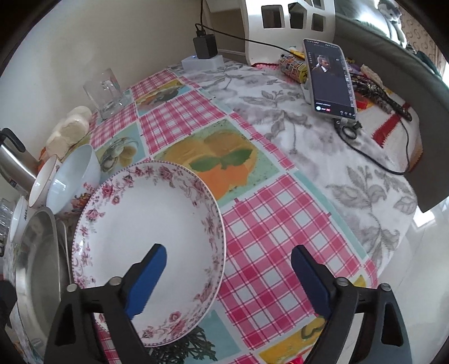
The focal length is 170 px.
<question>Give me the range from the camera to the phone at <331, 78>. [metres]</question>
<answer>roughly 0.182 meters</answer>
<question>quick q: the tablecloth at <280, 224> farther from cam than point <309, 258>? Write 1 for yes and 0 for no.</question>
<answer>1</answer>
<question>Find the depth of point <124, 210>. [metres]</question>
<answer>roughly 0.172 meters</answer>
